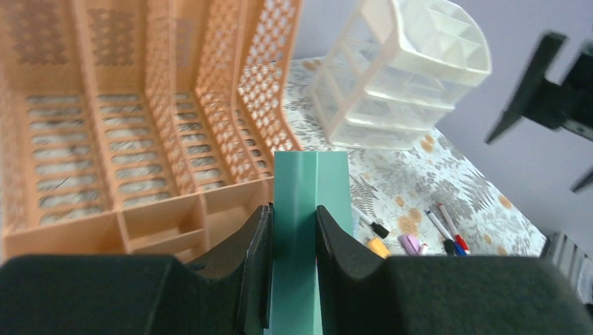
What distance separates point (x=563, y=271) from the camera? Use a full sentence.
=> The camera sees point (x=563, y=271) at a depth of 26.0 in.
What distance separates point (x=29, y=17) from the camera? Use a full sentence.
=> The camera sees point (x=29, y=17) at a depth of 13.2 in.
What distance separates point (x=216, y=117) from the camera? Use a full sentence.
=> The camera sees point (x=216, y=117) at a depth of 19.7 in.
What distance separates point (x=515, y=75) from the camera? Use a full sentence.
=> The camera sees point (x=515, y=75) at a depth of 28.9 in.
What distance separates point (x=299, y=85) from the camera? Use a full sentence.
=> The camera sees point (x=299, y=85) at a depth of 27.0 in.
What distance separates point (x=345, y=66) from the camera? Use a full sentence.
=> The camera sees point (x=345, y=66) at a depth of 22.2 in.
